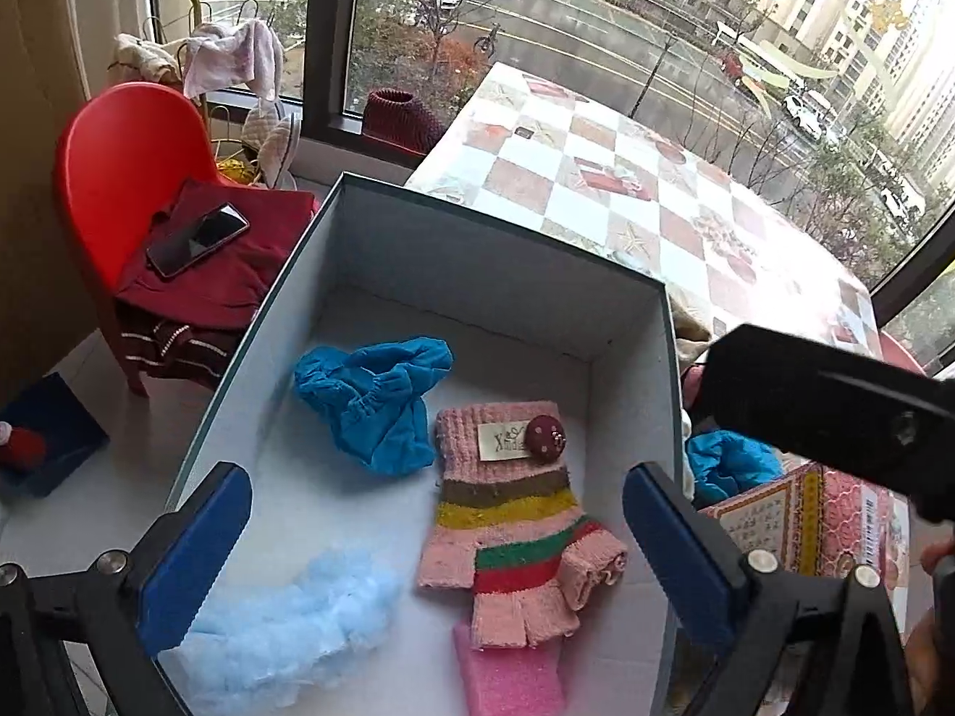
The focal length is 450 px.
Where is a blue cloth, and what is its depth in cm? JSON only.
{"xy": [376, 404], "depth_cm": 21.9}
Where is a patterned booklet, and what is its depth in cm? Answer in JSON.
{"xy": [774, 527], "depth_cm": 15.5}
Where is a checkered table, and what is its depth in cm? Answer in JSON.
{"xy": [629, 187], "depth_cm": 47.3}
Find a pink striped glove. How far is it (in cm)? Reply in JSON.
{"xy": [506, 527], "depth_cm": 22.7}
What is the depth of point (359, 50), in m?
0.897
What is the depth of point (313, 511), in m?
0.228
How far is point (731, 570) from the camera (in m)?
0.063
